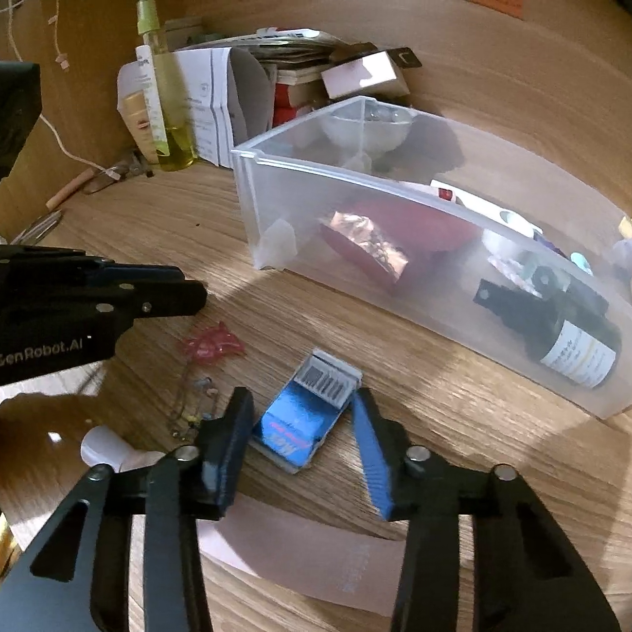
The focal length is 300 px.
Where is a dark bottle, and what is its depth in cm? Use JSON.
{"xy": [554, 319], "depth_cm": 9.5}
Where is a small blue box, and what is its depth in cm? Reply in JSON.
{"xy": [303, 413], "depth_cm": 12.0}
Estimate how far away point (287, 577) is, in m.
0.081
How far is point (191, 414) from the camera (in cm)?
12.8
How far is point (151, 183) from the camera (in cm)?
27.5
